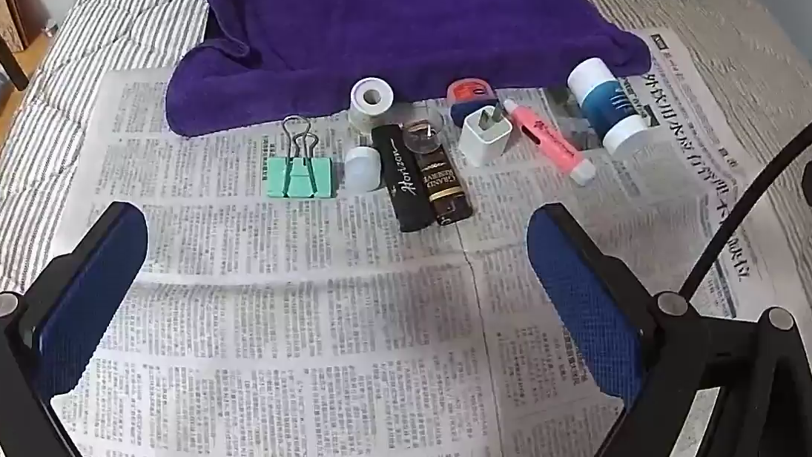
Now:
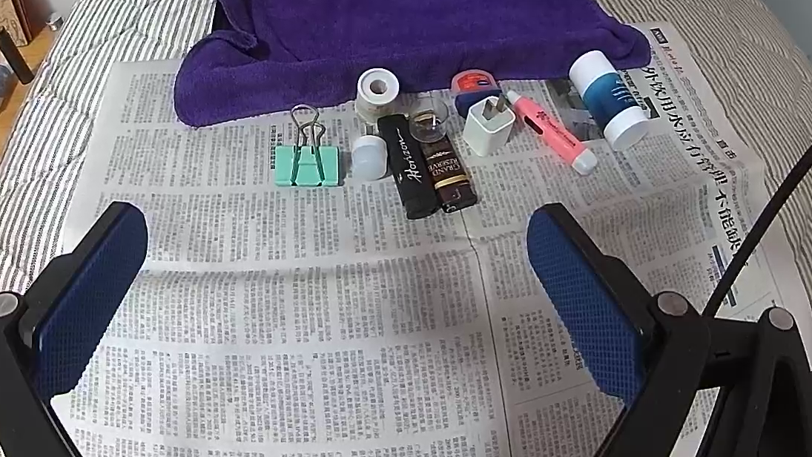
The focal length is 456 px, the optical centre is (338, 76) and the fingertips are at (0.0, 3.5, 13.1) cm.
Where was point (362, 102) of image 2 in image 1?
[355, 112]
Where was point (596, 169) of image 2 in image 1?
[595, 179]
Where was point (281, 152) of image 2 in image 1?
[273, 163]
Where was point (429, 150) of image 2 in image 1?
[424, 162]
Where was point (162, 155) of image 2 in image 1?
[154, 165]
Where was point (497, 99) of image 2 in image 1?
[494, 108]
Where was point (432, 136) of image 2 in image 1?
[427, 147]
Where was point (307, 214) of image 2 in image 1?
[299, 227]
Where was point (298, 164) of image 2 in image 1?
[291, 175]
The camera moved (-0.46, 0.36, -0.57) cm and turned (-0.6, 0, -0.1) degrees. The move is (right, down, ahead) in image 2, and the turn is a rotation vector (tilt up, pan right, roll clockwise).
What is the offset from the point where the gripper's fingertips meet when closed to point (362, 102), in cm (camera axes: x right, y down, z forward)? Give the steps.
Match in image 1: (355, 112)
Lens distortion: small
Without the rotation = (355, 112) rotated by (0.6, 0, 0.1) degrees = (355, 107)
Parallax in x = 355 - 362 = -7 px, too small to triangulate
Depth by eye: about 31.2 cm
Right of the camera = (x - centre x) * depth / focal length = (362 - 338) * 31.2 / 456 = 1.6 cm
Down from the camera = (y - centre y) * depth / focal length = (102 - 76) * 31.2 / 456 = 1.8 cm
From the fingertips = (right, down, depth) - fingertips = (1.6, 1.8, 31.2) - (0.0, 3.5, 13.1) = (1.6, -1.7, 18.1) cm
Between the fingers? no
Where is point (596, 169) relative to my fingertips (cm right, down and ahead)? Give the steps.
Match in image 1: (595, 179)
Lens distortion: too large to triangulate
Depth by eye: about 28.3 cm
Right of the camera: about 18.4 cm
Down from the camera: about 6.6 cm
From the fingertips = (right, down, depth) - fingertips = (18.4, 6.6, 28.3) - (0.0, 3.5, 13.1) = (18.4, 3.1, 15.2) cm
Between the fingers? no
